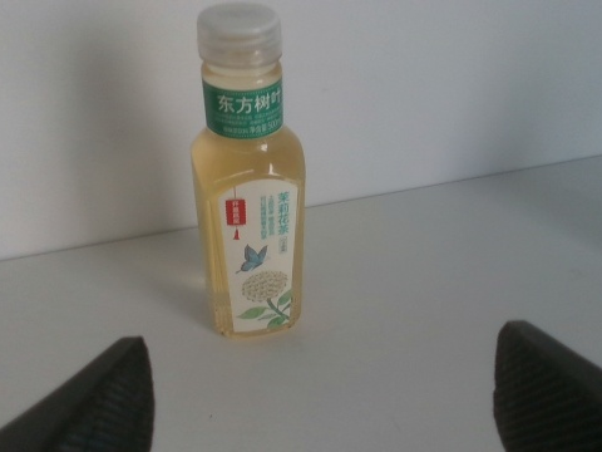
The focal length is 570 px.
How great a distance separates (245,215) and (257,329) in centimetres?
9.6

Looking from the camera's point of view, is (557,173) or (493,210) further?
(557,173)

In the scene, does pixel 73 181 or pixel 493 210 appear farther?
pixel 493 210

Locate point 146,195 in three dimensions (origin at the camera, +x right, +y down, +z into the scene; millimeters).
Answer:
(-117, -23, 431)

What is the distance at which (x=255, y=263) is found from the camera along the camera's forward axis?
12.87 inches

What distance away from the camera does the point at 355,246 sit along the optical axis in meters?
0.444

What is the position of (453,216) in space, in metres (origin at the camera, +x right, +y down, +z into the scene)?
(0.128, -0.008, 0.474)

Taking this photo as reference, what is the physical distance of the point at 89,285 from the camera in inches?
16.06

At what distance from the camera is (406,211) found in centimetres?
47.8

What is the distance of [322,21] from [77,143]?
185 millimetres

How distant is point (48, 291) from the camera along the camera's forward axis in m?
0.403

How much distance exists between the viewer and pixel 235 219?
30.4 cm

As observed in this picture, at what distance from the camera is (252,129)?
28.3 cm

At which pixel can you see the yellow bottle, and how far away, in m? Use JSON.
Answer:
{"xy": [250, 187], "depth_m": 0.292}

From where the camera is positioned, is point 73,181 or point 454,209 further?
point 454,209

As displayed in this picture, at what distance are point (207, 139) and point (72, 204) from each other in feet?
0.569

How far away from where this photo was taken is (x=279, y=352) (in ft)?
1.188

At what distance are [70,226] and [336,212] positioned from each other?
0.208 meters
